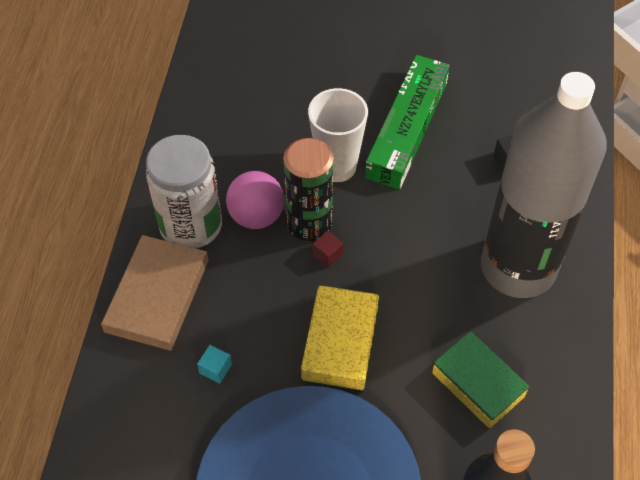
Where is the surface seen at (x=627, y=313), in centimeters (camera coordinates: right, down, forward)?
(59.0, 14.1, 194.0)

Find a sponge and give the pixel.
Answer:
[480, 379]

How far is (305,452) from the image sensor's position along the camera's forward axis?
1.035 metres

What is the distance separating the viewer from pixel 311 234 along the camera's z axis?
1159 mm

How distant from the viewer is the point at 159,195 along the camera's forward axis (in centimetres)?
108.2

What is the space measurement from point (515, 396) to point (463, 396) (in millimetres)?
53

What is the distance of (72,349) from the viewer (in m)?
1.899

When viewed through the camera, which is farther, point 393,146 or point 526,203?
point 393,146

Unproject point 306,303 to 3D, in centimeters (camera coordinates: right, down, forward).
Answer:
(-1.5, 7.1, 113.2)

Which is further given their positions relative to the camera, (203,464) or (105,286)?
(105,286)

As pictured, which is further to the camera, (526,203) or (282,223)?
(282,223)

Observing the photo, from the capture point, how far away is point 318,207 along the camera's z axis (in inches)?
43.92

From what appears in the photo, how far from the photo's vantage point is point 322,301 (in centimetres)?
109.4

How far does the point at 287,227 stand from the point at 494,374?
299 millimetres

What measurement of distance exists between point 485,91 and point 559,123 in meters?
0.391

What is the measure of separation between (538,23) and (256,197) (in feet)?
1.621

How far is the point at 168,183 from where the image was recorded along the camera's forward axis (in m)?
1.062

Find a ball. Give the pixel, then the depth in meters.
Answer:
[255, 199], 1.133 meters

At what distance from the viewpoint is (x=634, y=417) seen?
5.993 feet
